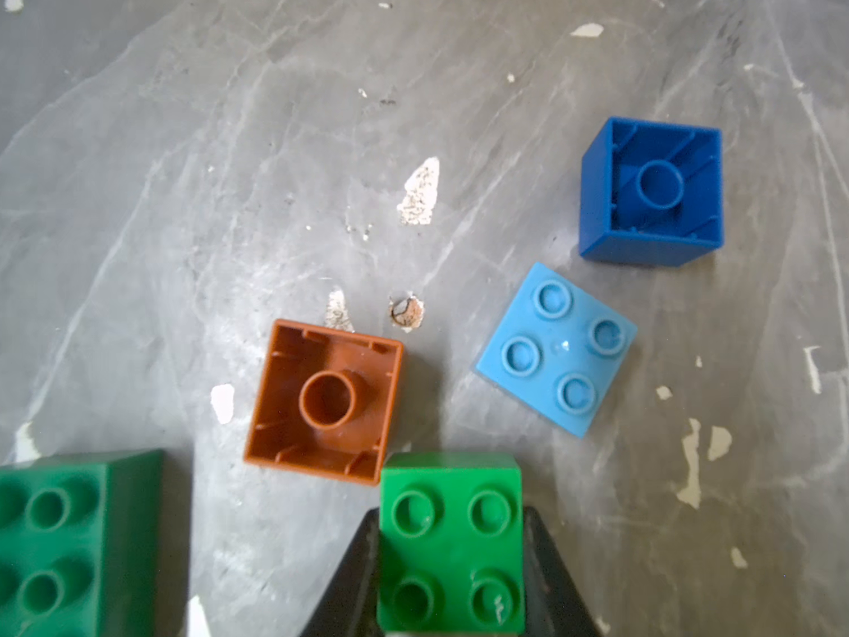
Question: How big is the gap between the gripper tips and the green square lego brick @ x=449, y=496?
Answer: Approx. 18 mm

